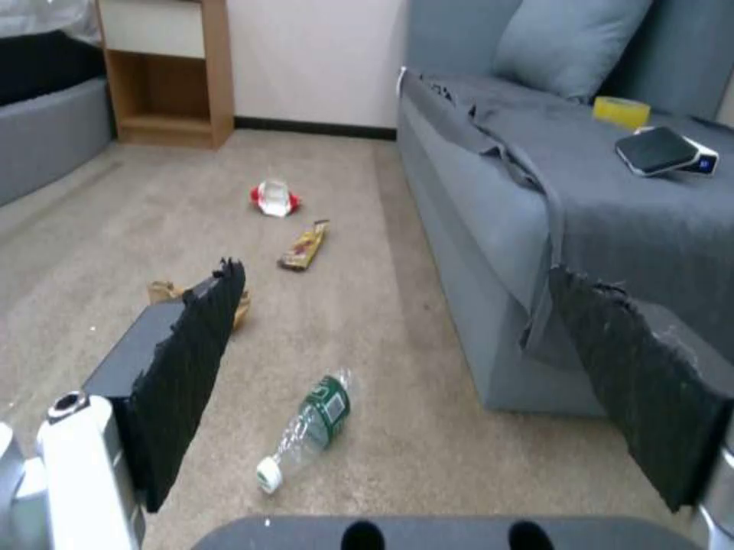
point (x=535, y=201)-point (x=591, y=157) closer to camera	point (x=535, y=201)
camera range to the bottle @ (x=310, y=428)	536 millimetres
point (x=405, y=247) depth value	1070 millimetres
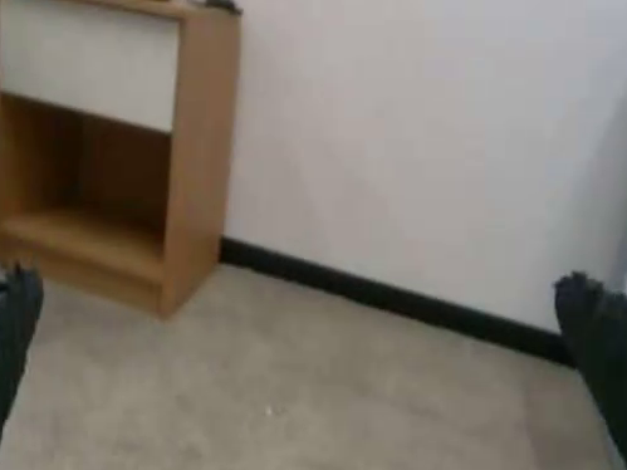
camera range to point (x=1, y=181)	1180 millimetres
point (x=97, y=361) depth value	985 millimetres
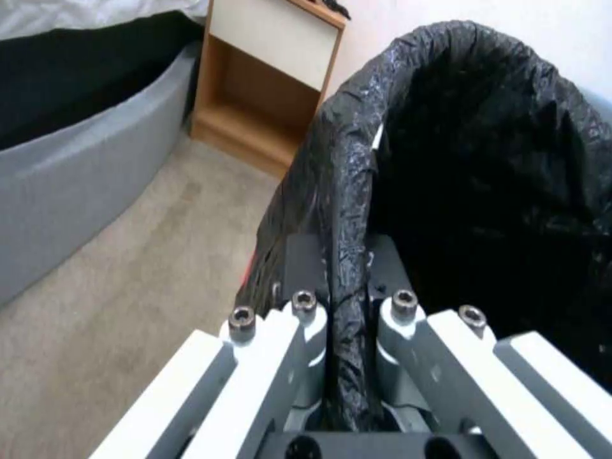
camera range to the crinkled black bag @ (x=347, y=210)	102 millimetres
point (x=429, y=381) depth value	75 millimetres
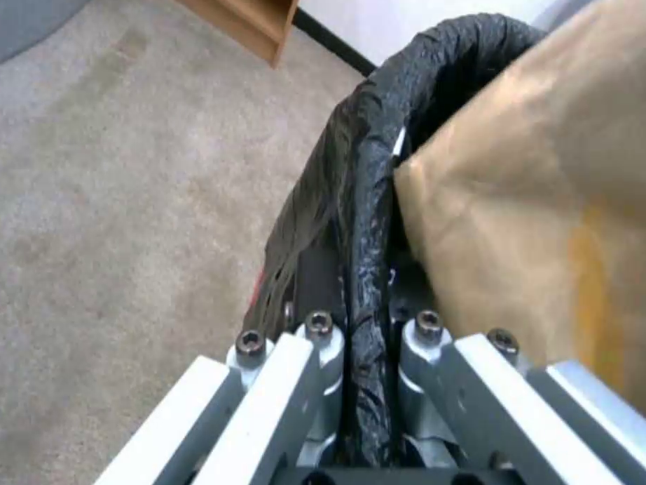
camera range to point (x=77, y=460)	341 millimetres
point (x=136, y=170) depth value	556 millimetres
